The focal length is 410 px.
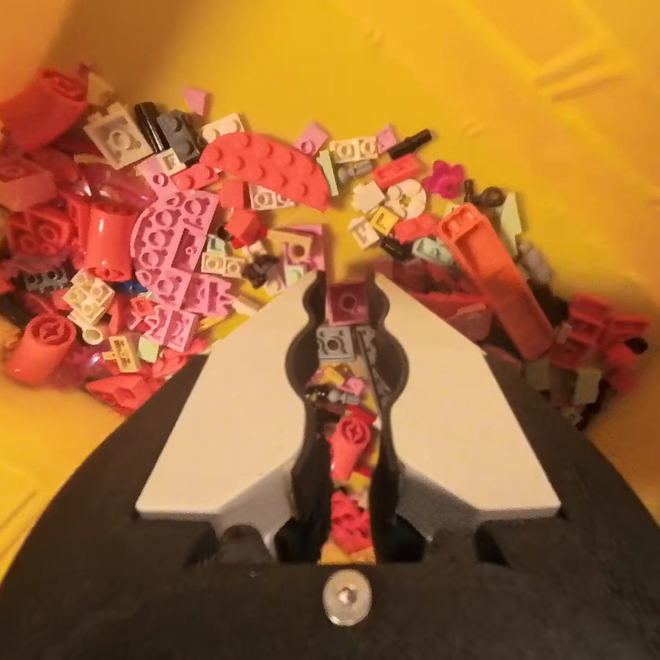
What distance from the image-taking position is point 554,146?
0.397ft

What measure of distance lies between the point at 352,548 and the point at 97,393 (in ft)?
0.45

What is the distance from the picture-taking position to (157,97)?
0.489ft

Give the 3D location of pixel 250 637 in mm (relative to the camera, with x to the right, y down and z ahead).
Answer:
(-9, 35, 48)

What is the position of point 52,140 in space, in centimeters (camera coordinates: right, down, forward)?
(-9.9, -6.9, 15.2)

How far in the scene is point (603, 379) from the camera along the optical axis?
0.597ft

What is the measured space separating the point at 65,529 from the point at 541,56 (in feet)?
0.43

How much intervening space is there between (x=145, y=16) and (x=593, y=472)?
0.600ft

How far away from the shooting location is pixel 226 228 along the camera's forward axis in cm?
15.3

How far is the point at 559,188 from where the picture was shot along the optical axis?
0.14 m

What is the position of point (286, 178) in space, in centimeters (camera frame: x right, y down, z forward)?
(-1.5, -5.5, 14.8)

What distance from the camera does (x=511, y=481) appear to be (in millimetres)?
67

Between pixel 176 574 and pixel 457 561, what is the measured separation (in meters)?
0.04

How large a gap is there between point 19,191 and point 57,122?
27 mm

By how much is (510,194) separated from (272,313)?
104 mm

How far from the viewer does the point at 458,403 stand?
0.08 meters

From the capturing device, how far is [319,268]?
0.542 ft

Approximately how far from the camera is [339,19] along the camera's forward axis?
13.7 cm
